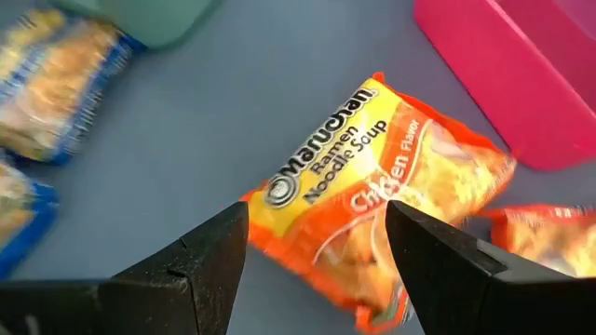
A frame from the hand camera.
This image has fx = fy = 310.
the pink tray at <516, 45> ahead of fingertips along the gripper's axis: 0.081 metres.
fingertip plane to the orange noodle packet at <543, 232>: 0.042 metres.
side offset from the gripper to the pink tray at <516, 45>: 0.108 metres to the right.
the orange noodle packet at <543, 232> side relative to gripper (left/right): Right.
wrist-cam vertical offset from the tool axis to the pink tray at <516, 45>: 0.060 metres up.
